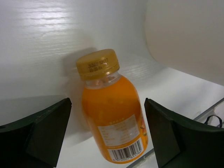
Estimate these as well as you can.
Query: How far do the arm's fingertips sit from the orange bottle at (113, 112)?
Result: 3.5 centimeters away.
